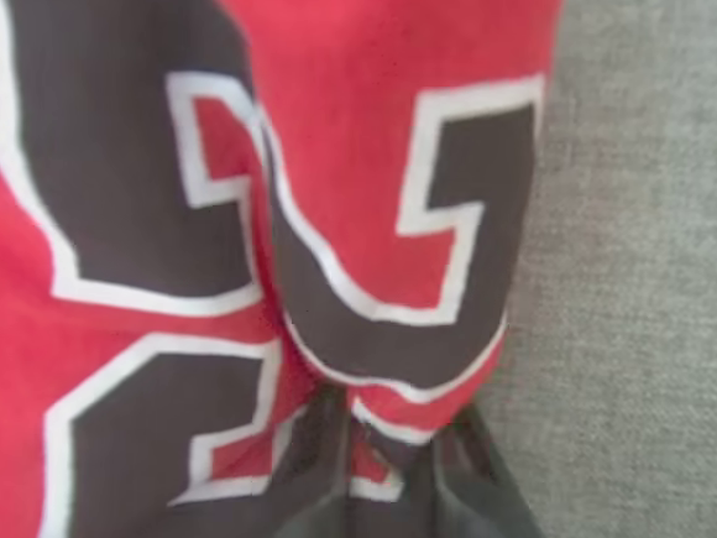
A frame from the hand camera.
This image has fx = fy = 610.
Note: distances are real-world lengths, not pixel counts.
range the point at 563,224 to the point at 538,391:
1 inch.
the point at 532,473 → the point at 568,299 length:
1 inch.
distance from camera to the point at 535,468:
4 inches.
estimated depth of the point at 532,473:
4 inches.
